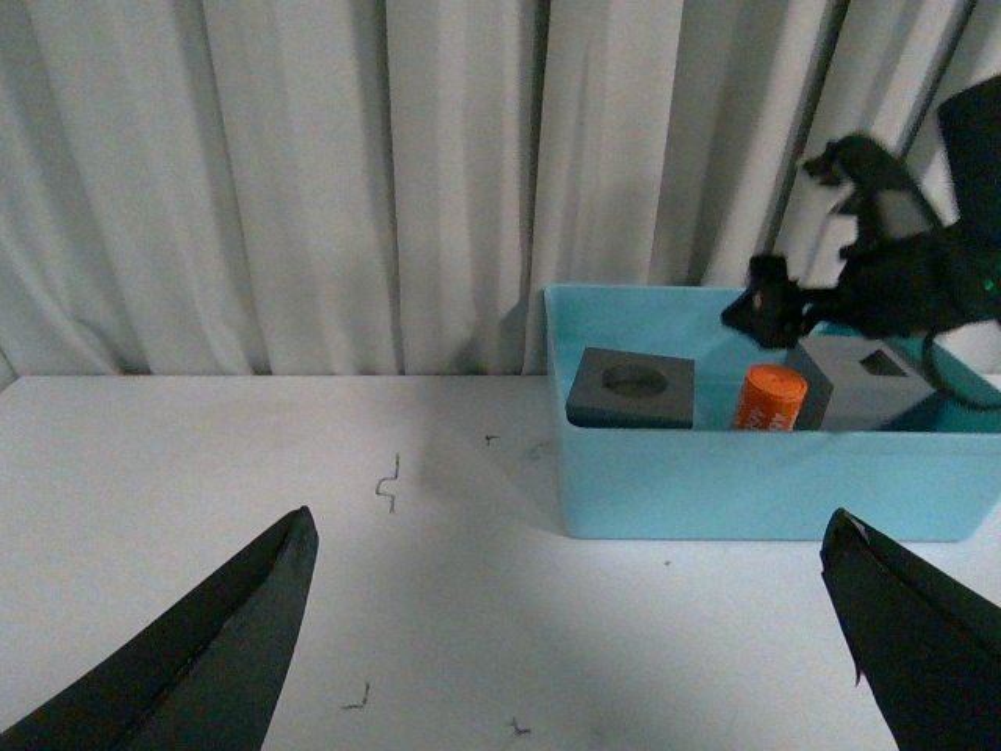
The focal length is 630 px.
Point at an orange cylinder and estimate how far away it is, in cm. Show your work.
Position in the image: (773, 390)
Edge pixels: (740, 391), (798, 410)
Span in pixels = sqrt((798 - 740)^2 + (410 - 391)^2) = 61 px
Physical span: about 4.2 cm
Distance from the camera = focal length * physical span / span in pixels = 630 * 4.2 / 61 = 43.4 cm
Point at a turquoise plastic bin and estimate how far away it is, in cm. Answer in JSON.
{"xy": [710, 481], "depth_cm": 41.6}
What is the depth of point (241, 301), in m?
0.592
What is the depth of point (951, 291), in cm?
30.3
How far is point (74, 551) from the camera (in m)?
0.439
